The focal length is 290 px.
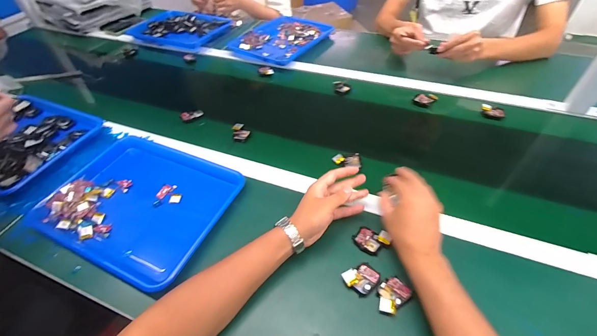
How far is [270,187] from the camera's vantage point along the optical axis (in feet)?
1.866

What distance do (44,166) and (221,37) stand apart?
0.672 m

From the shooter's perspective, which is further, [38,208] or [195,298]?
[38,208]

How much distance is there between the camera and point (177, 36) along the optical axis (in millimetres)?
1012

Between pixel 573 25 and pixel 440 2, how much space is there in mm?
1868

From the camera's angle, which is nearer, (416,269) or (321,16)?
(416,269)

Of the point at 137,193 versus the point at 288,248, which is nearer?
the point at 288,248

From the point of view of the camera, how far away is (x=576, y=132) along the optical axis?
0.680 metres

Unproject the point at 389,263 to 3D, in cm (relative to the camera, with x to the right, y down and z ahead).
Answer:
(14.1, 14.9, 44.7)

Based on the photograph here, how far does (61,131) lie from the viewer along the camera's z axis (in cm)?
68.4

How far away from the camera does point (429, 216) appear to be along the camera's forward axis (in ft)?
1.326

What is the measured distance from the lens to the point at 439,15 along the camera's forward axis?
0.960 meters

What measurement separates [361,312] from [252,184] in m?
0.288

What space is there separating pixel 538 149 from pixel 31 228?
3.840ft

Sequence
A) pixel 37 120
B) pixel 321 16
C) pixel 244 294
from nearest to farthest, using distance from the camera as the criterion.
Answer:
pixel 244 294 → pixel 37 120 → pixel 321 16

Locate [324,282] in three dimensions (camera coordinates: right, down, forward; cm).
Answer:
(3.9, 17.2, 43.1)

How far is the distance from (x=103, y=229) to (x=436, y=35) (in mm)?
1111

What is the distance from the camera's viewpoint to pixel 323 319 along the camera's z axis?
400mm

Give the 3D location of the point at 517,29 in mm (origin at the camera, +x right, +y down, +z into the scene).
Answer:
(711, -451, 936)

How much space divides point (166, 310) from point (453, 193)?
1.070 meters

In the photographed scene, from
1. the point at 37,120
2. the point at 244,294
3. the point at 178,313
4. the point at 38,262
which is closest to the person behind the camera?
the point at 178,313

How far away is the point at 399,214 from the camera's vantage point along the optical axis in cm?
41.8

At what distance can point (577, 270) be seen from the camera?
437mm
